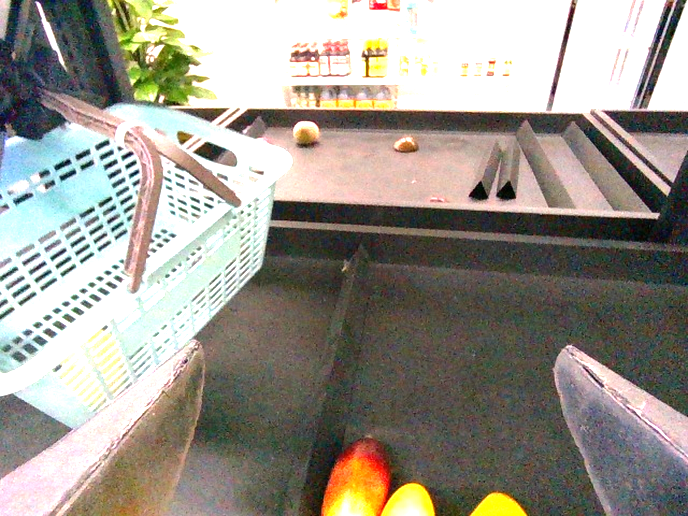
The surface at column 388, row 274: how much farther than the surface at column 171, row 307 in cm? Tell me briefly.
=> Looks like 39.1 cm.
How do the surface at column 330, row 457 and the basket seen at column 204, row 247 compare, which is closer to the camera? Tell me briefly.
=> The basket seen at column 204, row 247.
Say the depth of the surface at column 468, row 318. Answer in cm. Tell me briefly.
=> Approximately 70.2 cm.
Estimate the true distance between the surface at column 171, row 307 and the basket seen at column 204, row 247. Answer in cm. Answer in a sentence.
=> The distance is about 6.6 cm.
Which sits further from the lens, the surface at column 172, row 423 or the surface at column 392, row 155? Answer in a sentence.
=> The surface at column 392, row 155, it's more distant.
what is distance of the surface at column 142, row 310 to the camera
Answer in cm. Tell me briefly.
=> Depth: 37.1 cm.
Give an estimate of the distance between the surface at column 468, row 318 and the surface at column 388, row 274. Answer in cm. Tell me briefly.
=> Approximately 17.2 cm.
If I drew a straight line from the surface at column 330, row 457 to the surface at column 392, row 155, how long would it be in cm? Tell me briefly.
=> roughly 105.3 cm
